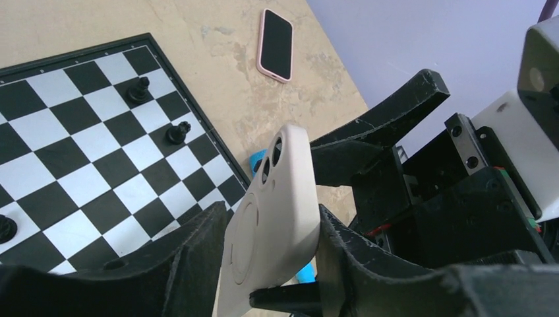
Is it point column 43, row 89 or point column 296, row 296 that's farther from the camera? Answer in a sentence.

Point column 43, row 89 is further.

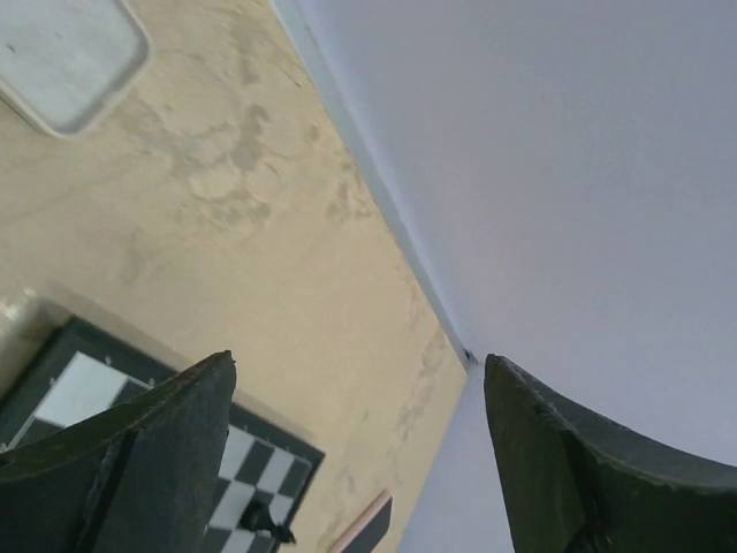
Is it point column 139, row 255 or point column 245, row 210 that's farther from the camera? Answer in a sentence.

Point column 245, row 210 is further.

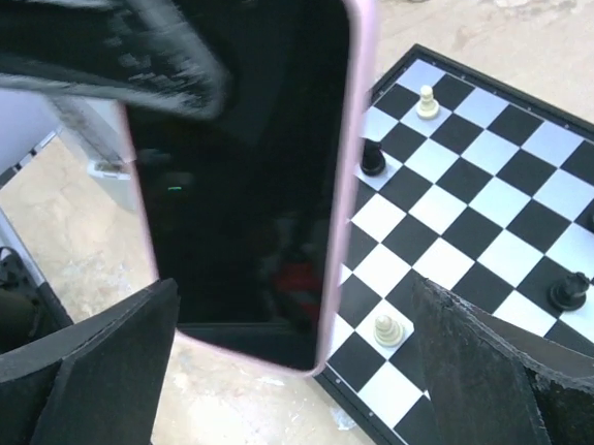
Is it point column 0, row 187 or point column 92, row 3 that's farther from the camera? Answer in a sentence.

Point column 0, row 187 is further.

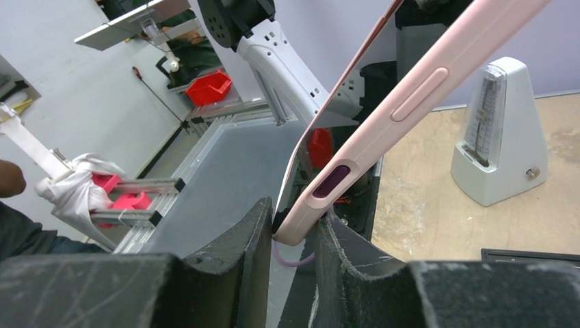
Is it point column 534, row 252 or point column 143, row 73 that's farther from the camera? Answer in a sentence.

Point column 143, row 73 is further.

